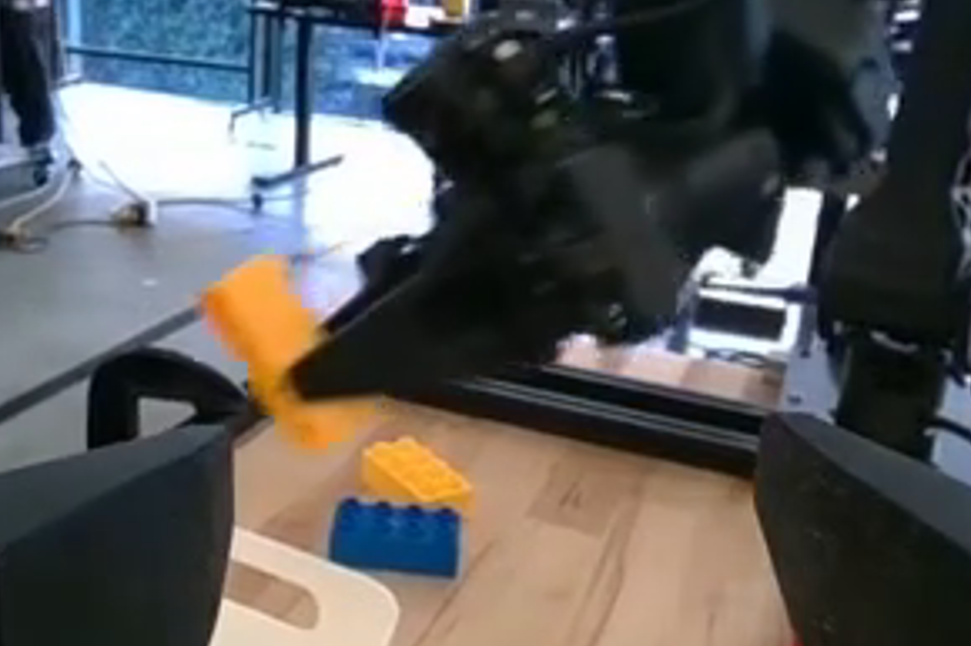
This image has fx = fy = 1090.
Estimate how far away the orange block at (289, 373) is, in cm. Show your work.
Real span ≈ 6.2 cm
Endpoints: (235, 272), (327, 443)
Span in the image = √((327 − 235)² + (443 − 272)²) = 194 px
Distance = focal length × real span ÷ span in the image = 1090 × 6.2 ÷ 194 = 34.8 cm
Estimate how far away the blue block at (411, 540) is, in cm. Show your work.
Real span ≈ 6.4 cm
Endpoints: (334, 532), (460, 545)
Span in the image = √((460 − 334)² + (545 − 532)²) = 127 px
Distance = focal length × real span ÷ span in the image = 1090 × 6.4 ÷ 127 = 54.9 cm
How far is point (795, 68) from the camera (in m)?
0.390
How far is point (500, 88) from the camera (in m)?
0.344
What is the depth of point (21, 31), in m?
4.324
